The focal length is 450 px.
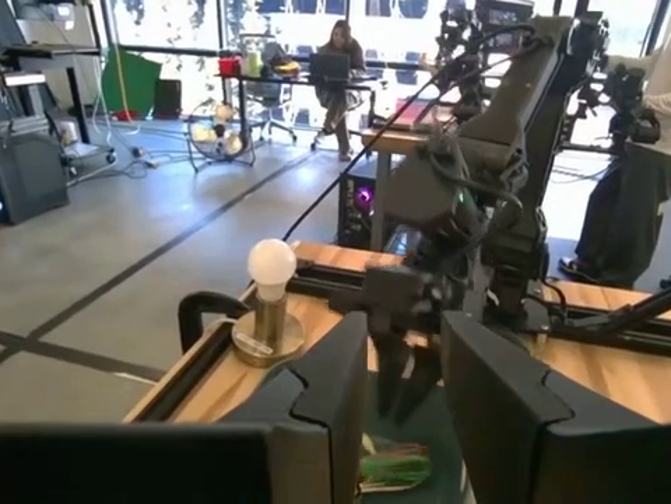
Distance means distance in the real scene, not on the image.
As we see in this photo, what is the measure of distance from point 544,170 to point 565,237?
8.012 ft

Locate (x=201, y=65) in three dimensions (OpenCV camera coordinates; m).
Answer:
(-1.300, -1.827, 4.527)

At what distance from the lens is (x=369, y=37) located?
13.008 ft

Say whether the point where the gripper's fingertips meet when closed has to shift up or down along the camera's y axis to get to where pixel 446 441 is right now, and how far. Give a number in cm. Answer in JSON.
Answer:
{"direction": "down", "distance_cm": 16.6}

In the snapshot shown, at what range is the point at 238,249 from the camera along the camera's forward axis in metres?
2.854

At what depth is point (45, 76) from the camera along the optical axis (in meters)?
3.913

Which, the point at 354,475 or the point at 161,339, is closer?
the point at 354,475

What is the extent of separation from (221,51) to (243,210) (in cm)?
183.5

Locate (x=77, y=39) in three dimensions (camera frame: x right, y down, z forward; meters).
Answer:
(-2.245, -1.848, 4.089)

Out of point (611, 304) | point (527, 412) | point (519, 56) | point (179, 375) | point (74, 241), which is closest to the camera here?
point (527, 412)

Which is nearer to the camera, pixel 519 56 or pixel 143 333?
pixel 519 56

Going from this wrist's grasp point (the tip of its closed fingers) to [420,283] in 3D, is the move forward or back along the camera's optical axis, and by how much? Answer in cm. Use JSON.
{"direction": "forward", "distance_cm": 23.2}

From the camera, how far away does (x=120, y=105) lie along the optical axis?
446.4 cm

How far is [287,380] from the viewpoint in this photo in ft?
0.235

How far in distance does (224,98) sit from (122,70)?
3.360ft

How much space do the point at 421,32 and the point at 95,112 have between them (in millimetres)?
3206

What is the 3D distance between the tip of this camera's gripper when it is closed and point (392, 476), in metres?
0.355

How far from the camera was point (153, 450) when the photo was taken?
0.119 feet

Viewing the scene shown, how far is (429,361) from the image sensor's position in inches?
14.76

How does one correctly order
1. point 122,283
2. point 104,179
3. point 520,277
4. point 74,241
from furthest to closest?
point 104,179 → point 74,241 → point 122,283 → point 520,277

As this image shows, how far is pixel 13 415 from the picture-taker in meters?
1.646

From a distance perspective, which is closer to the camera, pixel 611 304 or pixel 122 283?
pixel 611 304

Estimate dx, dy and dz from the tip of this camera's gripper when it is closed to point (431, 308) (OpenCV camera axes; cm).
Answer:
(5.8, 2.5, 24.5)

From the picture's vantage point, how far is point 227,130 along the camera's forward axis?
4299 mm

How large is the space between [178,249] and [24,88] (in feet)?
6.356

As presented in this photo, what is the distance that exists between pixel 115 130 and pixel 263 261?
499.6cm

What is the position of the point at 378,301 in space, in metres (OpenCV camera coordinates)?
(0.034, 0.039, 0.351)
